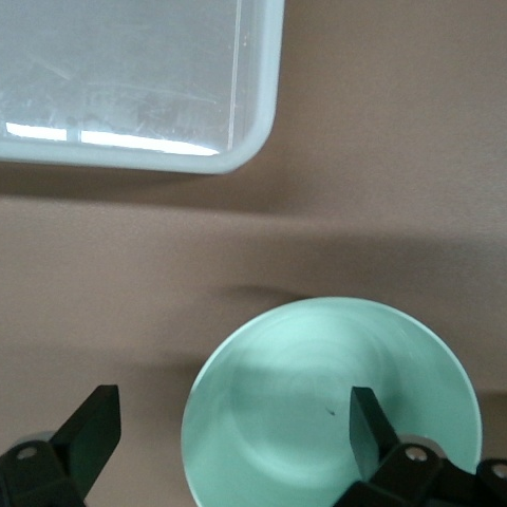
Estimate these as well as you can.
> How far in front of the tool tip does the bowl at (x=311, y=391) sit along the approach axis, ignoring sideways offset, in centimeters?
3.9
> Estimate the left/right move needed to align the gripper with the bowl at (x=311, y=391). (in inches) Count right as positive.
1.4
